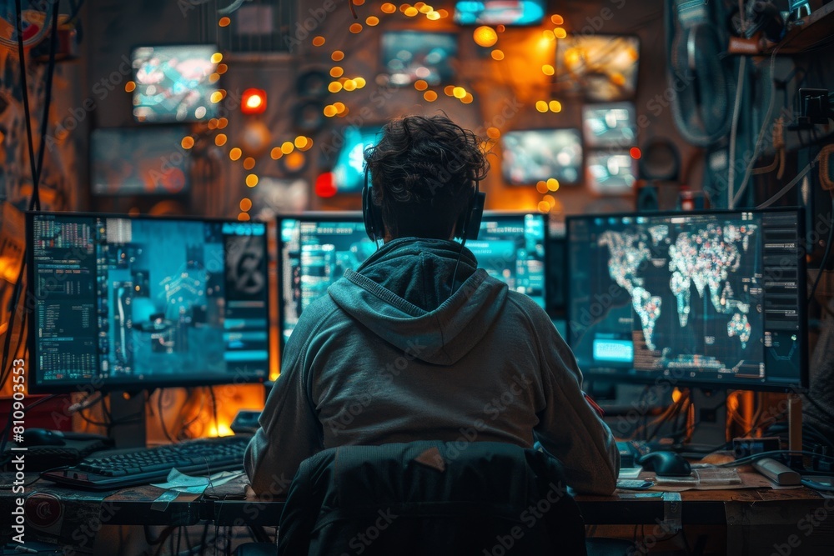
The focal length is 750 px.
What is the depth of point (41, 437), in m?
1.729
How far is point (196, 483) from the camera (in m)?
1.513
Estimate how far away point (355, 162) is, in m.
3.494
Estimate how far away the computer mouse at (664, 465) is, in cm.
152.8
